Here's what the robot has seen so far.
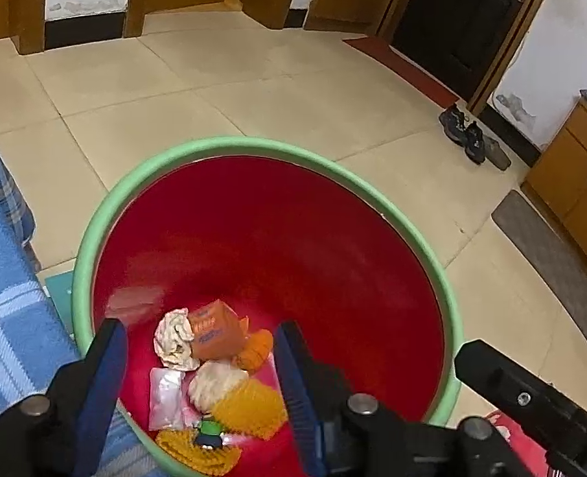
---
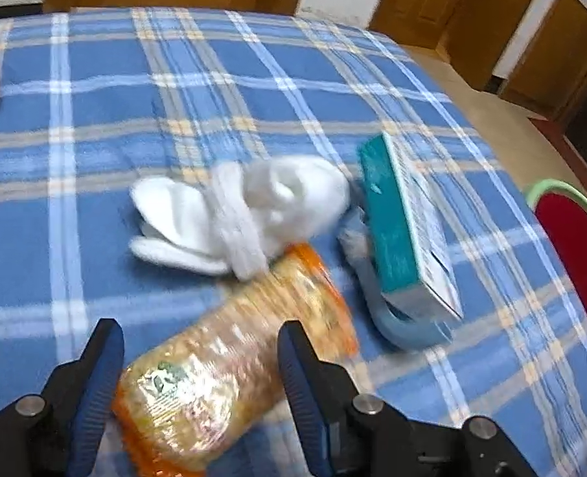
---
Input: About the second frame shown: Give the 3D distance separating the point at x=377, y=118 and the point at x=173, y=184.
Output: approximately 17.8 cm
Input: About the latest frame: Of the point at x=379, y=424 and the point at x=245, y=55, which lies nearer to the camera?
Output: the point at x=379, y=424
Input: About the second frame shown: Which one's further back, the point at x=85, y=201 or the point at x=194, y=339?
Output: the point at x=85, y=201
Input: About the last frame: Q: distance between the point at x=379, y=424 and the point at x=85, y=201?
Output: approximately 14.9 cm
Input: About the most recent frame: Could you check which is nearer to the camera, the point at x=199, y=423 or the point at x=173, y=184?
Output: the point at x=199, y=423
